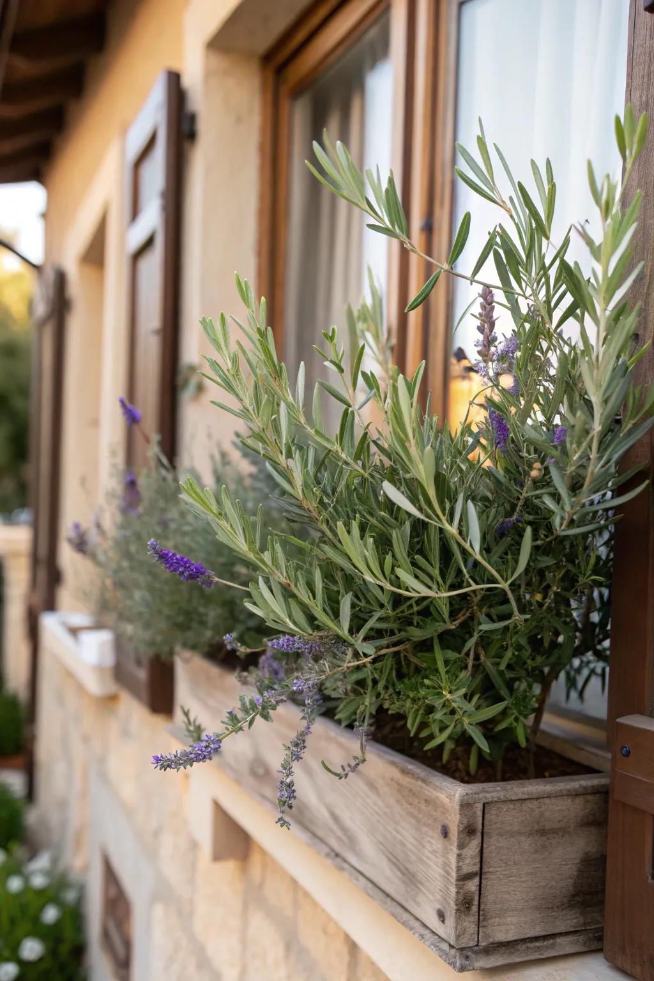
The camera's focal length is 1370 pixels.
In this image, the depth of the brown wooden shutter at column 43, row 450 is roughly three hundred seventy-four centimetres.
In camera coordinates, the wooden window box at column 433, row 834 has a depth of one hundred twenty-six centimetres.
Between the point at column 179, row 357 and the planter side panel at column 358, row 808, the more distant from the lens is the point at column 179, row 357.
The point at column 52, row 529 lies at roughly three hundred seventy centimetres from the camera.
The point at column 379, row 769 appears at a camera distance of one hundred thirty-five centimetres.
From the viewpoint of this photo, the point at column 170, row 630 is one hundred seventy-six centimetres away.
